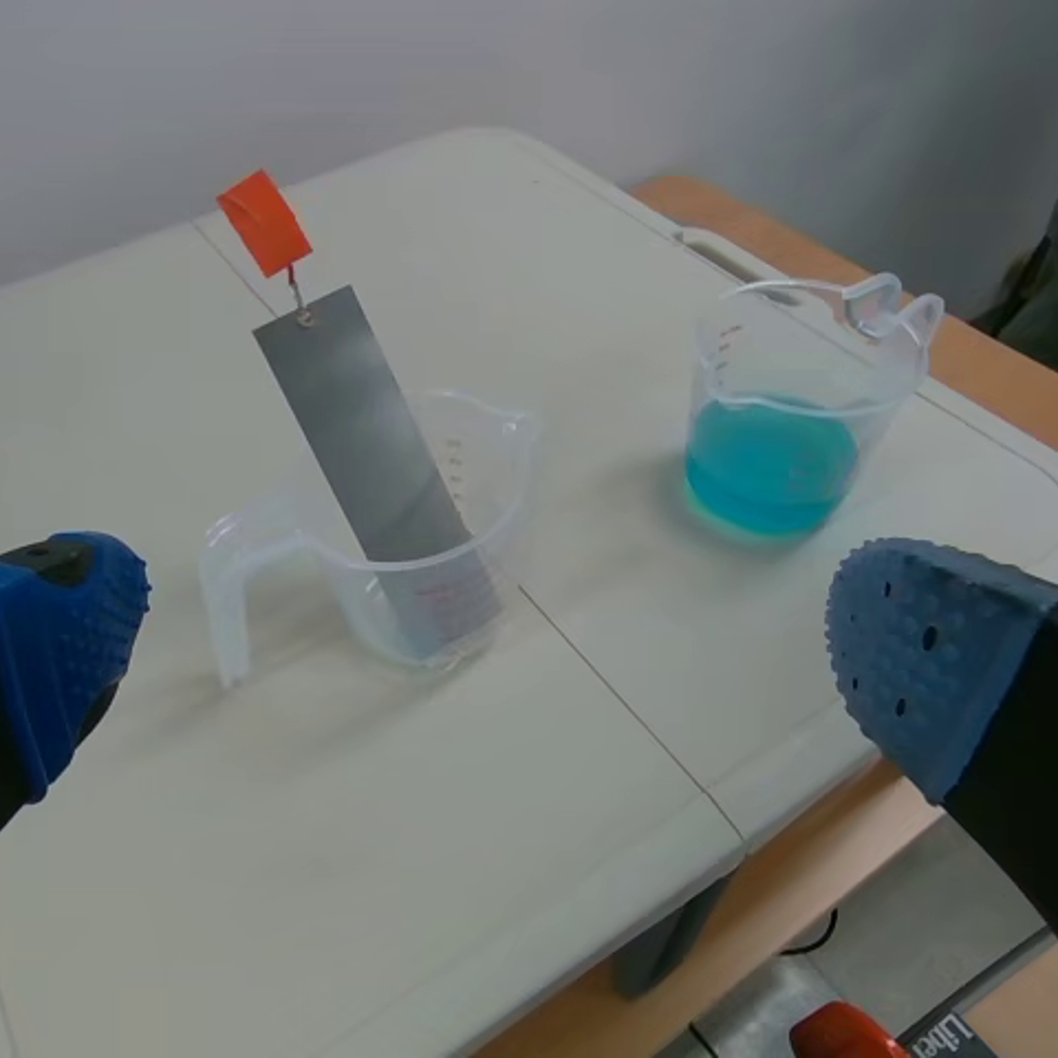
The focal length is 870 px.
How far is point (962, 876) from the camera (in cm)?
113.0
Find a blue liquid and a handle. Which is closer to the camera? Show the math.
Blue liquid: pixel (770, 472), depth ≈ 37.5 cm
Handle: pixel (247, 541), depth ≈ 33.1 cm
Compare the depths: 33.1 < 37.5
Closer: handle
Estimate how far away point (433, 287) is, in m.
0.562
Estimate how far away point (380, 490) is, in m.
0.355
